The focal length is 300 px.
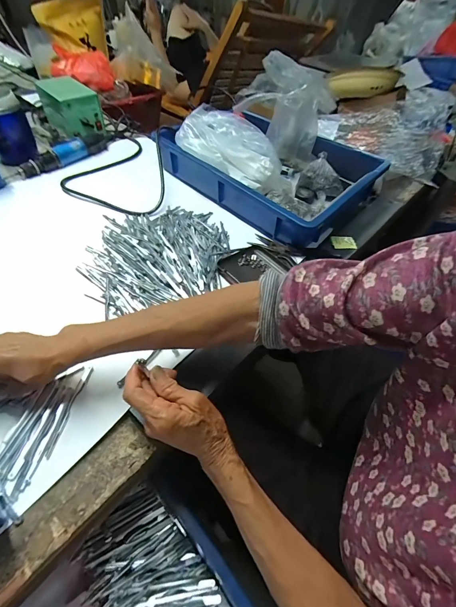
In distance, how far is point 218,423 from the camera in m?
0.290

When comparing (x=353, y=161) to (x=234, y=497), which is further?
(x=353, y=161)

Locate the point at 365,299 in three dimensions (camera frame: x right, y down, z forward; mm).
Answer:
(108, -3, 233)

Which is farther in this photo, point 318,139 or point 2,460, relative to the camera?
point 318,139

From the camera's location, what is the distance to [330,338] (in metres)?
0.263

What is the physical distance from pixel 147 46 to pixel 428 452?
1411 mm

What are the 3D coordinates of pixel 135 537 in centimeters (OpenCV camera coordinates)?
(-11.6, 29.3, 37.4)

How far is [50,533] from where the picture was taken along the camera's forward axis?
0.869ft

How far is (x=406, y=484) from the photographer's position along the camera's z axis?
265mm

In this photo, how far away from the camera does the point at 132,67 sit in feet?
3.363

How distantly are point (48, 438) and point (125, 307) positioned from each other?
0.183m

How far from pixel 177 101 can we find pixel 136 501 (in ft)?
5.956

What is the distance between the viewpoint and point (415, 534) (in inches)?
8.44

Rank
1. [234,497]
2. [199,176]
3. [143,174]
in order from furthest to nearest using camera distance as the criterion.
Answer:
1. [143,174]
2. [199,176]
3. [234,497]

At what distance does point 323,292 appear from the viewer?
251 millimetres

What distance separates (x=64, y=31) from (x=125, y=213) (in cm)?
95.7

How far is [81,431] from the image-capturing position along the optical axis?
0.319 m

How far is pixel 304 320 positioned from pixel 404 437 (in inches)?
6.06

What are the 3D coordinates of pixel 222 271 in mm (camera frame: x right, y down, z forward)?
(-9, -53, 494)

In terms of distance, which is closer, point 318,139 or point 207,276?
point 207,276

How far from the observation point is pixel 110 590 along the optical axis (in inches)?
12.79

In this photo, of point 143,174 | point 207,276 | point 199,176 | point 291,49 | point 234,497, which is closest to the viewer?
point 234,497

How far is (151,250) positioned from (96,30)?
4.148 feet
